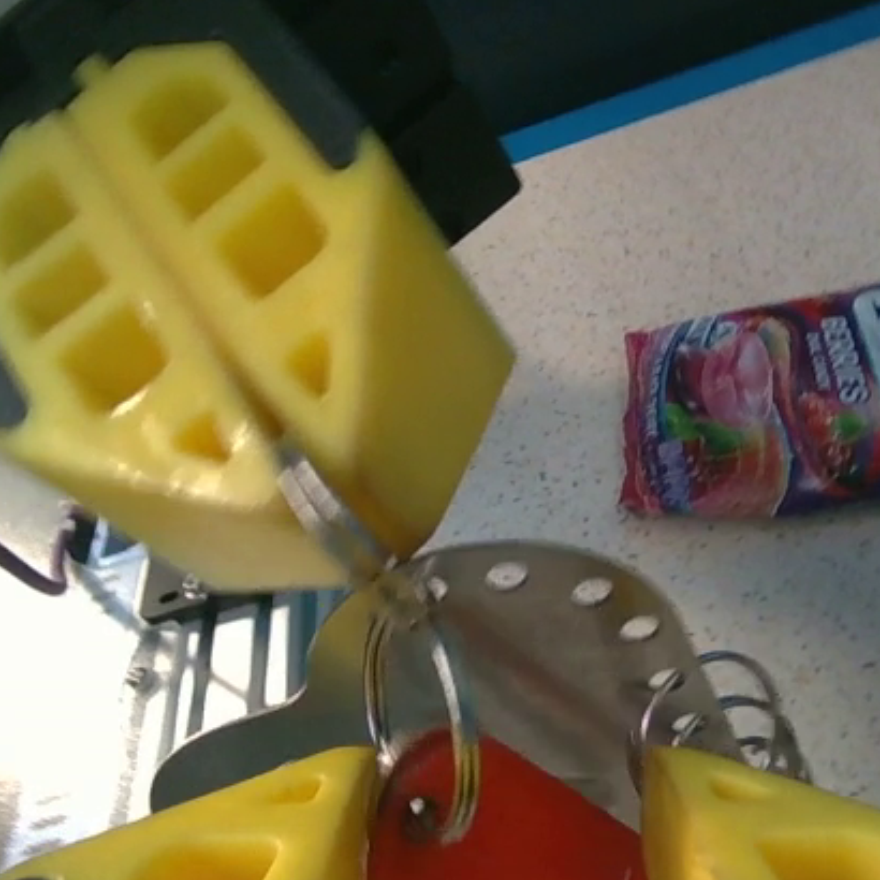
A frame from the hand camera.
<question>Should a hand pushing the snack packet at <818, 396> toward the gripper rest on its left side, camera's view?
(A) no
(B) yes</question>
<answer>A</answer>
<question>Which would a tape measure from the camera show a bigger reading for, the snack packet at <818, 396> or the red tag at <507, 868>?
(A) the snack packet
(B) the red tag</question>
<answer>A</answer>
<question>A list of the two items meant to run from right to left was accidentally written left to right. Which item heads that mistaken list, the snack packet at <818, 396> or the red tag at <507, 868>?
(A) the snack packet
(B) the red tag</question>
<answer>B</answer>
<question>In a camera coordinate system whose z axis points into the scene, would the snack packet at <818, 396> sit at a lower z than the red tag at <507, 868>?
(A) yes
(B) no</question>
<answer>B</answer>
